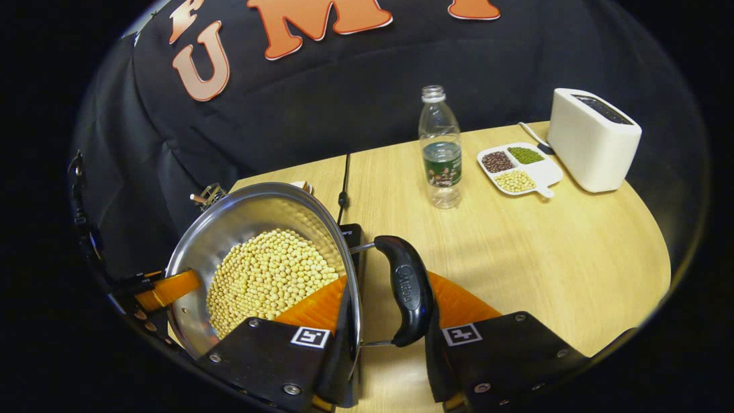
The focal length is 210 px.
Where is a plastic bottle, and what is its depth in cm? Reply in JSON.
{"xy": [439, 126], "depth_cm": 25.9}
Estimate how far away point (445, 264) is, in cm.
27.4
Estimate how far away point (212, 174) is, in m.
0.58
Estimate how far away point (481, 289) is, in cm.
22.5
